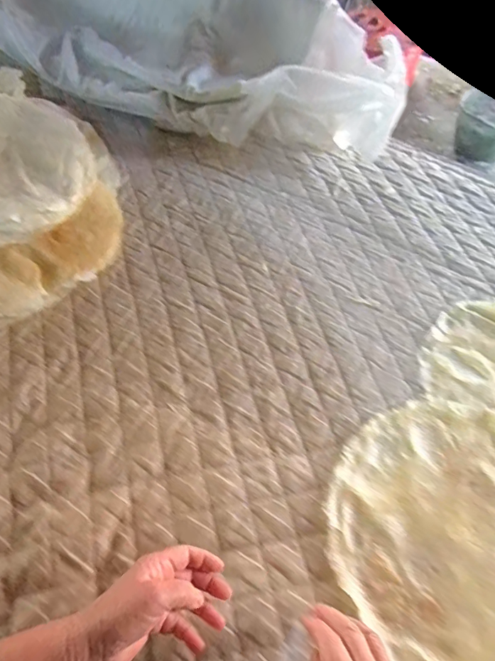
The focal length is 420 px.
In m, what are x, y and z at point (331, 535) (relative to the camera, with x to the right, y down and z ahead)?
(0.091, 0.226, 0.453)

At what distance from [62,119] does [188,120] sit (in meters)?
0.229

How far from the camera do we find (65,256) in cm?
62.8

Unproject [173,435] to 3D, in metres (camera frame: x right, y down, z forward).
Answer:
(-0.093, 0.132, 0.508)

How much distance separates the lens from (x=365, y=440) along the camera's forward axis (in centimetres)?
53.4

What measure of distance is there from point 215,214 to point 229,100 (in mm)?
204

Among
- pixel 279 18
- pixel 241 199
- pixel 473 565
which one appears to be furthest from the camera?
pixel 279 18

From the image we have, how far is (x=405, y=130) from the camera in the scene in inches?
42.26

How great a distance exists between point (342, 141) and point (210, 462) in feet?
2.172

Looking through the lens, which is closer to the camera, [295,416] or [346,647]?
[346,647]

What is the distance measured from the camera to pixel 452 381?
0.599m

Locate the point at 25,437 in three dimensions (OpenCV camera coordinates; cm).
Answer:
(-27.2, 13.2, 48.4)

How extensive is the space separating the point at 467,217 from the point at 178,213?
19.99 inches

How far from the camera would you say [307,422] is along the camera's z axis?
1.789ft

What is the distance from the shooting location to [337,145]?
855 millimetres

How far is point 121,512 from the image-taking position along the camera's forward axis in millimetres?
446

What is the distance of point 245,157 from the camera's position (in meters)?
0.831

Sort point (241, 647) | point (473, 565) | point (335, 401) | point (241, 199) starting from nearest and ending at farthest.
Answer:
1. point (241, 647)
2. point (473, 565)
3. point (335, 401)
4. point (241, 199)

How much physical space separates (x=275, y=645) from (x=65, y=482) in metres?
0.280

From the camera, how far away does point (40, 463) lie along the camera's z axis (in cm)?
46.4

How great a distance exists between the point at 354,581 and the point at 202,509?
17.7 cm

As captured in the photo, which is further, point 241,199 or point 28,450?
point 241,199

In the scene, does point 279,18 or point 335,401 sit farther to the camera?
point 279,18
